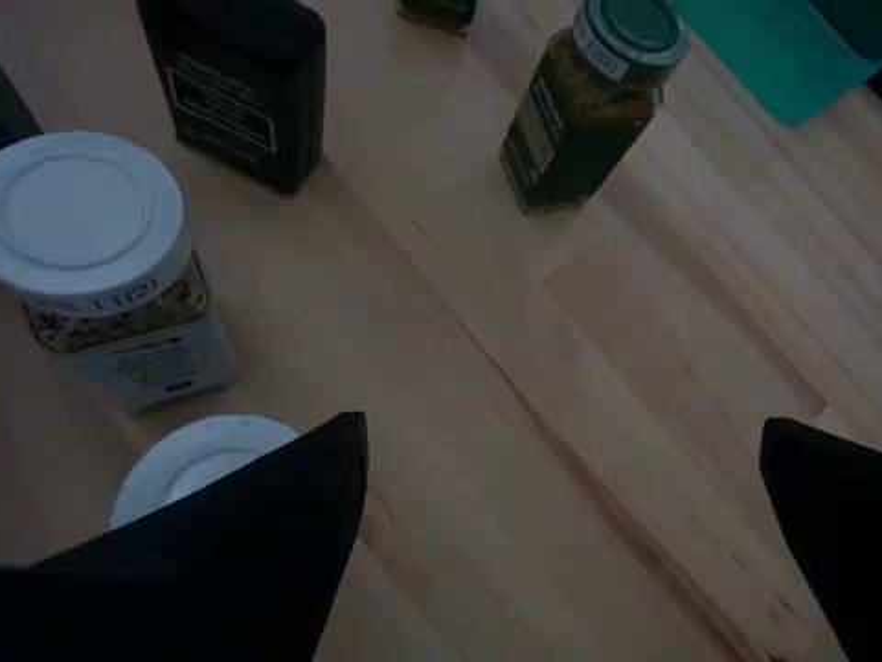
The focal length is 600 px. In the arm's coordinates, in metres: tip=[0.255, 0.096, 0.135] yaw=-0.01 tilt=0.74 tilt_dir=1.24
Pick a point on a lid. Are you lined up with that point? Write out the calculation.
Lid: at (70, 203)
Spot straight below the gripper: (440, 495)
Offset right in the picture ≈ -0.109 m
Offset up in the picture ≈ 0.056 m
Picture right, in the arm's axes = (cos(yaw), sin(yaw)) = (cos(-0.01), sin(-0.01)) = (1.000, -0.010)
Picture up, in the arm's axes = (-sin(yaw), cos(yaw)) = (0.010, 1.000)
Move = offset right × picture right + offset up × picture up = -0.109 × (1.000, -0.010) + 0.056 × (0.010, 1.000) = (-0.108, 0.057) m
Goal = tip + move = (0.255, 0.096) + (-0.108, 0.057) = (0.147, 0.153) m
Distance to move = √((-0.108)² + 0.057²) = 0.122 m
Lined up (within 0.02 m)? 0.122 ≥ 0.02, so no
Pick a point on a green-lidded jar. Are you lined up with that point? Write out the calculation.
Green-lidded jar: at (590, 103)
Spot straight below the gripper: (440, 495)
Offset right in the picture ≈ 0.042 m
Offset up in the picture ≈ 0.149 m
Picture right, in the arm's axes = (cos(yaw), sin(yaw)) = (cos(-0.01), sin(-0.01)) = (1.000, -0.010)
Picture up, in the arm's axes = (-sin(yaw), cos(yaw)) = (0.010, 1.000)
Move = offset right × picture right + offset up × picture up = 0.042 × (1.000, -0.010) + 0.149 × (0.010, 1.000) = (0.043, 0.149) m
Goal = tip + move = (0.255, 0.096) + (0.043, 0.149) = (0.298, 0.245) m
Distance to move = √(0.043² + 0.149²) = 0.155 m
Lined up (within 0.02 m)? 0.155 ≥ 0.02, so no
